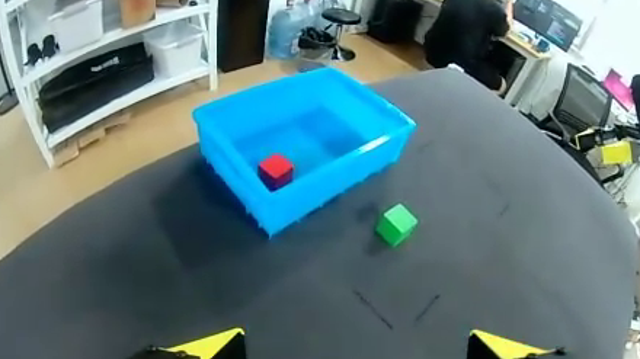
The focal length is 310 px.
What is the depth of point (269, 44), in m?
1.867
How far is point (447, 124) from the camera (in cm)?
53.3
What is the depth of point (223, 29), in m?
1.466
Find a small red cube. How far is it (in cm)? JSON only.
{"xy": [275, 172], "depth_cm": 31.9}
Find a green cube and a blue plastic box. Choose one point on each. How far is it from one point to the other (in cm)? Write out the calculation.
Green cube: pixel (397, 223), depth ≈ 32.4 cm
Blue plastic box: pixel (339, 132), depth ≈ 43.2 cm
Difference in the image plane ≈ 14.8 cm
Depth difference = 43.2 - 32.4 = 10.8 cm
Distance = √(difference in the image plane² + depth difference²) = √(14.8² + 10.8²) = 18.3 cm
